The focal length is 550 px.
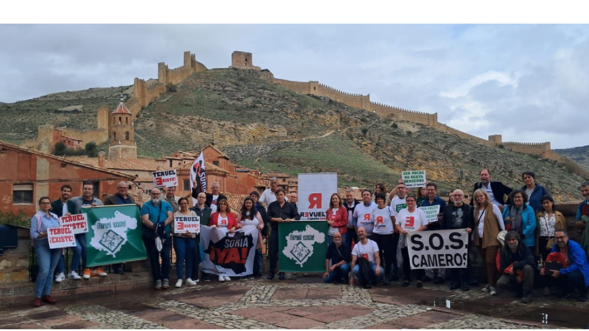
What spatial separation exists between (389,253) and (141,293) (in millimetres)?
3910

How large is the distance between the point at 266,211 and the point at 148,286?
2.53 metres

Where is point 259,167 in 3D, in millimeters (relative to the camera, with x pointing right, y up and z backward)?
(-3348, -229, -53697)

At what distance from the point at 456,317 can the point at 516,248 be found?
187 cm

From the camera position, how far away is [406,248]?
8.75m

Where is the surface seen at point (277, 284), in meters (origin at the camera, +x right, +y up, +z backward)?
(-0.28, -1.91, -8.84)

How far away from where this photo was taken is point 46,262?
24.5ft

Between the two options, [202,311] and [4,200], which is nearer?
[202,311]

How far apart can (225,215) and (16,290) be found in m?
3.31

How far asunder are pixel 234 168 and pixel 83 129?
132ft

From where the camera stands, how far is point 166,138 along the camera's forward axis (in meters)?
68.7

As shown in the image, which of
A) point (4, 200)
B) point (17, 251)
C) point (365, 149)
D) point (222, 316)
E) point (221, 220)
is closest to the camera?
point (222, 316)

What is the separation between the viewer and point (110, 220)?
28.4 ft

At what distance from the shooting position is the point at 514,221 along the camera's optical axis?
7.56 m

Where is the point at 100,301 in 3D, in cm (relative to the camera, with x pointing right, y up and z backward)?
(-261, -184, -749)

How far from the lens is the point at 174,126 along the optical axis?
72.7m

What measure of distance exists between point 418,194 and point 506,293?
263 cm

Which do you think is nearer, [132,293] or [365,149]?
[132,293]

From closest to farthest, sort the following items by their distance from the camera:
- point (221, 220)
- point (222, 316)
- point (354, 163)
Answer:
point (222, 316), point (221, 220), point (354, 163)

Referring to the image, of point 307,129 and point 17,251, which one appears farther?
point 307,129

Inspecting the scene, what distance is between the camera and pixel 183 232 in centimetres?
882

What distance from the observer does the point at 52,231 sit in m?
7.49

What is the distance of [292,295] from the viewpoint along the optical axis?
25.4 feet
